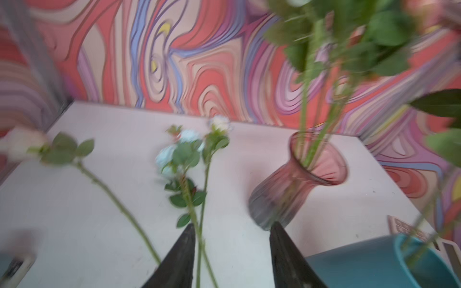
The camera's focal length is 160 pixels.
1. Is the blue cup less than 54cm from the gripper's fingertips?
Yes.
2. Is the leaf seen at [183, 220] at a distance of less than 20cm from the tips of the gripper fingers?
No.
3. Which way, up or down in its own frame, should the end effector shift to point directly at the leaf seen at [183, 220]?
Down.
